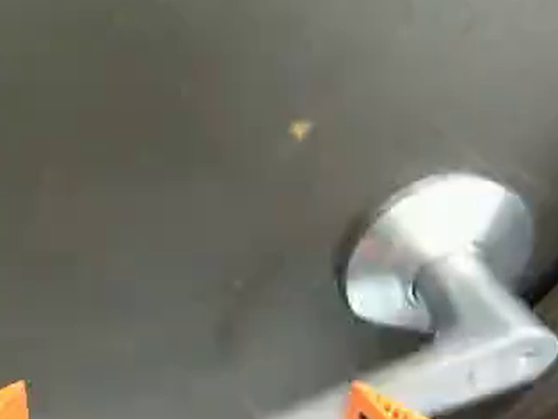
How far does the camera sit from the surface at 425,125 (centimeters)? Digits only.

19.6

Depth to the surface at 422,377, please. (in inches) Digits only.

6.3

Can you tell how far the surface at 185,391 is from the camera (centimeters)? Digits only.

22.9

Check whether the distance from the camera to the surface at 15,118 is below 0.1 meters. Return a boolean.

false

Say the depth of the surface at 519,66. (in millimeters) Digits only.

195

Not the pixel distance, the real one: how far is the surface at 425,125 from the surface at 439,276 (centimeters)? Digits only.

6.2

